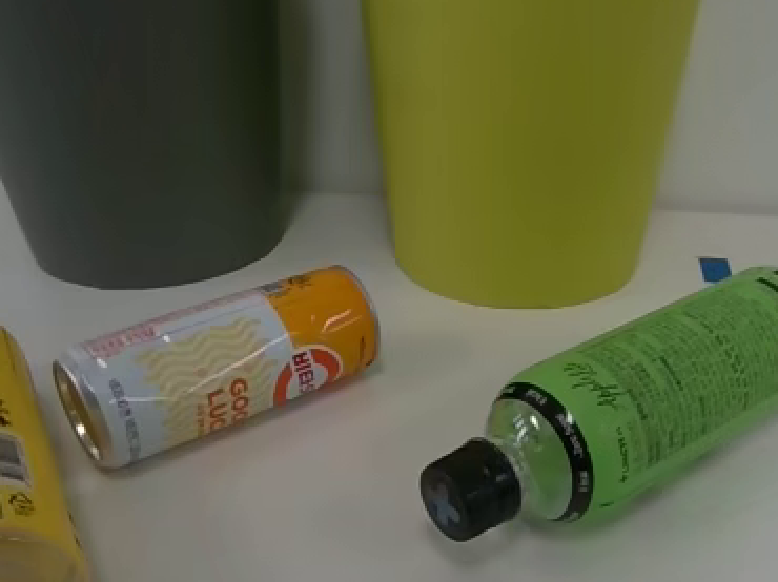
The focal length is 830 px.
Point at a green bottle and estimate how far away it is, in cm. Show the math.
Location: (612, 419)
Opposite edges: (596, 339), (661, 483)
Apparent size = √((661 - 596)² + (483 - 339)²) = 158 px
Actual size ≈ 6.0 cm
Distance = focal length × actual size / apparent size = 830 × 6.0 / 158 = 31.5 cm
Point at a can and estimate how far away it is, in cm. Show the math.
Location: (144, 389)
Opposite edges: (68, 416), (373, 308)
Apparent size = √((373 - 68)² + (416 - 308)²) = 324 px
Actual size ≈ 13.8 cm
Distance = focal length × actual size / apparent size = 830 × 13.8 / 324 = 35.4 cm
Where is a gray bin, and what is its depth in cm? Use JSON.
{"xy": [137, 17], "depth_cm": 40.0}
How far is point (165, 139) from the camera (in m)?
0.442
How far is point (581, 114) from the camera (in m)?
0.411
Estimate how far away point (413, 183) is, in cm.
45.7
